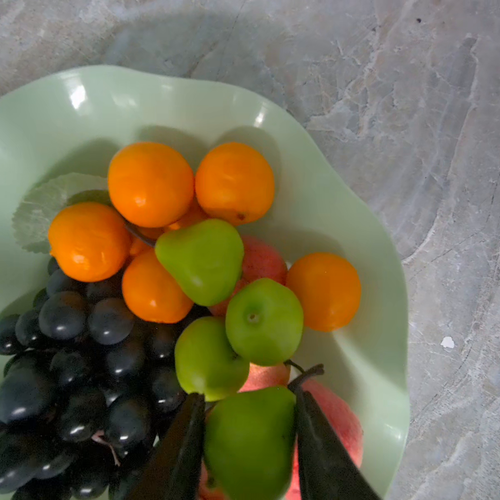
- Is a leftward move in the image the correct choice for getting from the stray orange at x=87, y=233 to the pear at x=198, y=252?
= no
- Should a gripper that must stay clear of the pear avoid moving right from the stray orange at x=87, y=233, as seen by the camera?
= yes
